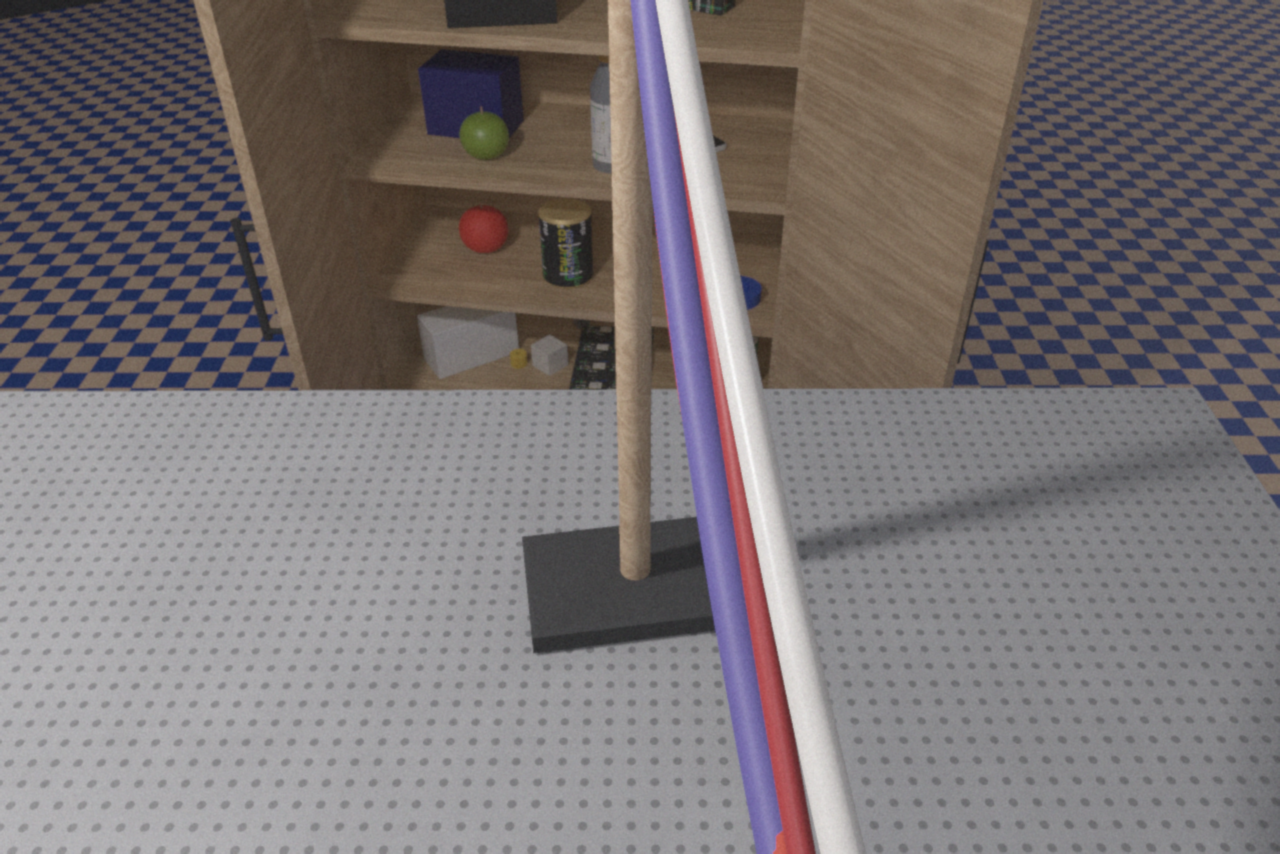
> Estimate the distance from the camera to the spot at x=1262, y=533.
Approx. 54.1 centimetres
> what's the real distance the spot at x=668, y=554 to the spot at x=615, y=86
Approx. 24.3 centimetres
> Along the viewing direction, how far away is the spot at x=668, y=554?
Approx. 51.0 centimetres
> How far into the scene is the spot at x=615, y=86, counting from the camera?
Approx. 34.4 centimetres
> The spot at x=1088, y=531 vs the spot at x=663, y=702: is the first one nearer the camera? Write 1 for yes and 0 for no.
0
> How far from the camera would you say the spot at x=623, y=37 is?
Approx. 33.2 centimetres
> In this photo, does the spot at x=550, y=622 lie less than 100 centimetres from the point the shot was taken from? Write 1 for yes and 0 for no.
1
